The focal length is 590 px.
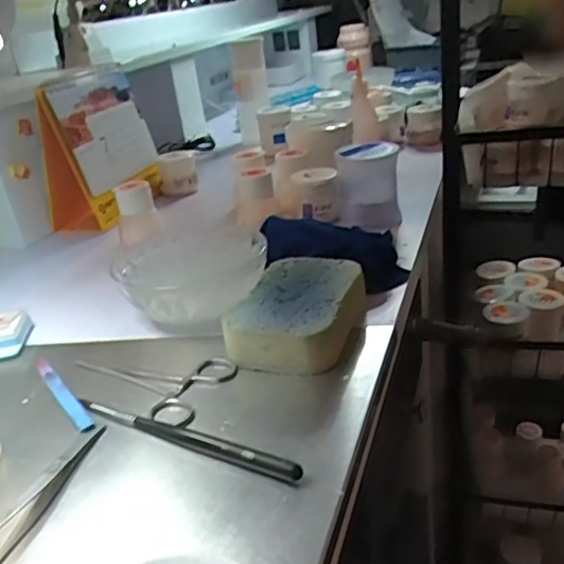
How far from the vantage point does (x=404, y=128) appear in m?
0.905

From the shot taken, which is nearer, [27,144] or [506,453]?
[27,144]

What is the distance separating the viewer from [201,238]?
63.1cm

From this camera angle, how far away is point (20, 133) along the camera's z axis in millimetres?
671

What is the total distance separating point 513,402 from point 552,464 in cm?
11.4

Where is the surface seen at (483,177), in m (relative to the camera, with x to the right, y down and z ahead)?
(0.221, -0.114, 0.650)

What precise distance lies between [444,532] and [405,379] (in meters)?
0.260

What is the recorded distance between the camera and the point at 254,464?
31.2 centimetres

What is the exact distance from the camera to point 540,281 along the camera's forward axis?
818 millimetres

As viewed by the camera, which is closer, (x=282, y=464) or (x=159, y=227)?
(x=282, y=464)

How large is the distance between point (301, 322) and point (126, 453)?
13.4 cm

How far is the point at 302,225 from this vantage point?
0.547 metres

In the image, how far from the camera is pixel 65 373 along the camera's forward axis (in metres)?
0.424

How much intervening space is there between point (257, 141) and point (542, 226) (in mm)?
511

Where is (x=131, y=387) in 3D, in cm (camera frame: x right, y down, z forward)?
(-10.1, 7.1, 40.0)

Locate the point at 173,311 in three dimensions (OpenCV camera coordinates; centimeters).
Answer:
(-8.0, 2.1, 43.8)

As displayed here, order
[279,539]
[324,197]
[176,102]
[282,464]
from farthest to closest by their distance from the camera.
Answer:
[176,102], [324,197], [282,464], [279,539]

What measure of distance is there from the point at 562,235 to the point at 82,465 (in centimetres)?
95.1

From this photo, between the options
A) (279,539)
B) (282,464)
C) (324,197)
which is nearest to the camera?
(279,539)

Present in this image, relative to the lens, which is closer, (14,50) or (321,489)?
(321,489)

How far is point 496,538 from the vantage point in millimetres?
907

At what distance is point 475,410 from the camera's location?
921 millimetres

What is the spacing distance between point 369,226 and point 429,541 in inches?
21.00
